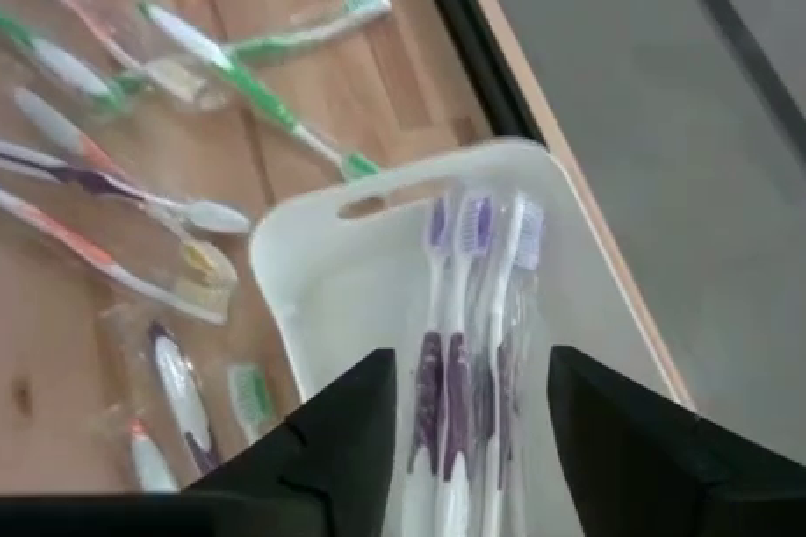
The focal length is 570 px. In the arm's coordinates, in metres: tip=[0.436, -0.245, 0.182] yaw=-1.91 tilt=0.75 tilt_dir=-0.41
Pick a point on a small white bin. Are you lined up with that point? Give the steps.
Small white bin: at (311, 267)
Where the gripper would land, going straight down: (436, 450)
Error right in the picture: about -0.059 m
Error up in the picture: about 0.086 m
Picture right, in the arm's axes = (cos(yaw), sin(yaw)) = (cos(-1.91), sin(-1.91)) = (-0.333, -0.943)
Picture up, in the arm's axes = (-sin(yaw), cos(yaw)) = (0.943, -0.333)
Move = error right * picture right + error up * picture up = -0.059 * (-0.333, -0.943) + 0.086 * (0.943, -0.333) = (0.101, 0.027) m
New position = tip + move = (0.436, -0.245) + (0.101, 0.027) = (0.537, -0.218) m
Distance to move = sqrt(0.101^2 + 0.027^2) = 0.105 m
Lined up (within 0.02 m)? 0.105 >= 0.02, so no
